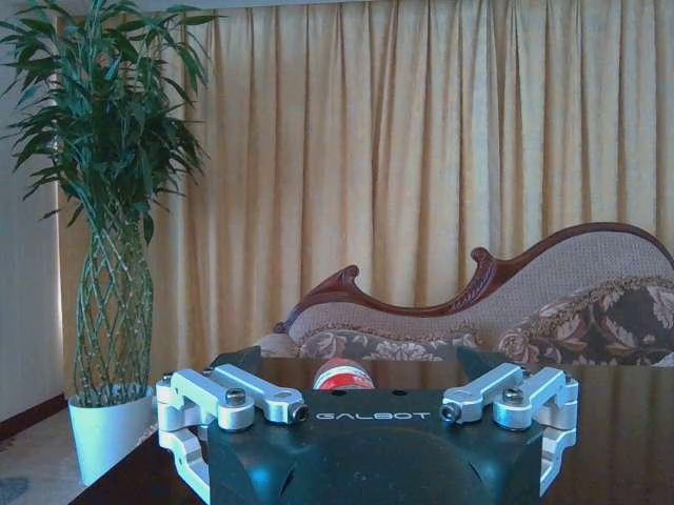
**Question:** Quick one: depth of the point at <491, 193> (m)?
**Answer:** Approx. 2.255 metres.

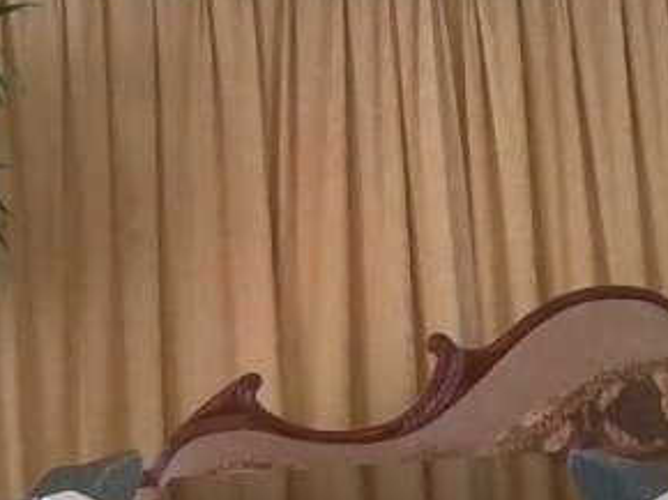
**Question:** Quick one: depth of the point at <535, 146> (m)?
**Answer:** Approx. 3.331 metres.

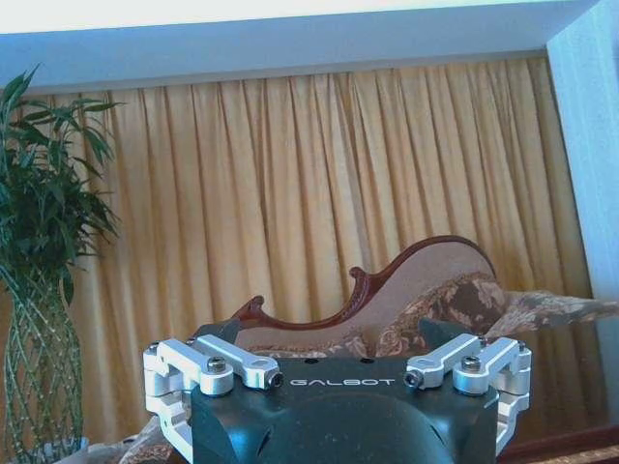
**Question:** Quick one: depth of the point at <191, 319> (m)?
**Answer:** Approx. 2.504 metres.

